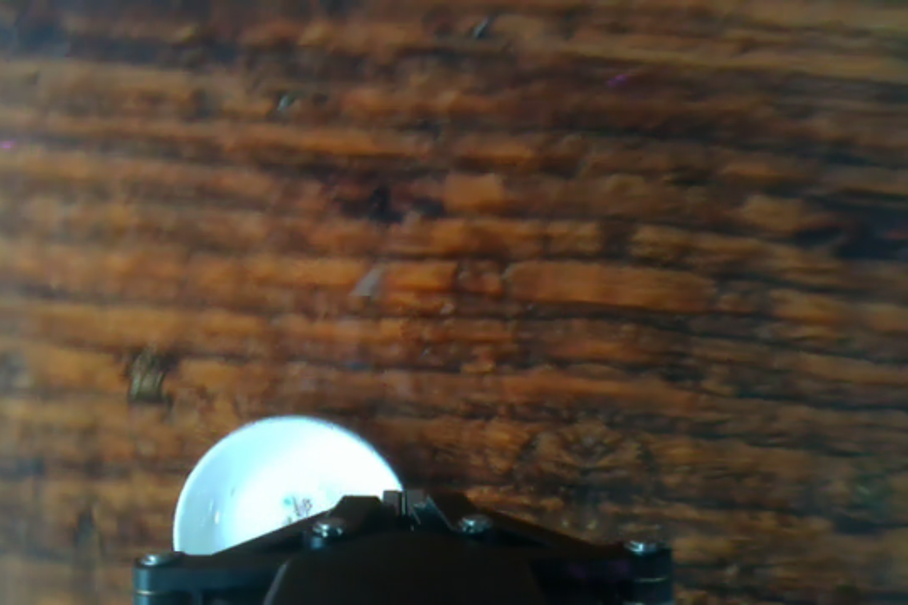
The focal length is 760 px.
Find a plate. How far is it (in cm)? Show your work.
Position in the image: (273, 476)
Opposite edges: (178, 507), (365, 442)
Size in the image = sqrt((365 - 178)**2 + (507 - 442)**2) = 198 px
True size ~ 8.6 cm
Depth = focal length * true size / size in the image = 760 * 8.6 / 198 = 33.0 cm
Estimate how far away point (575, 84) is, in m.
0.307
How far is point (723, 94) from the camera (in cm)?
30.6
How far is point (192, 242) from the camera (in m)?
0.324
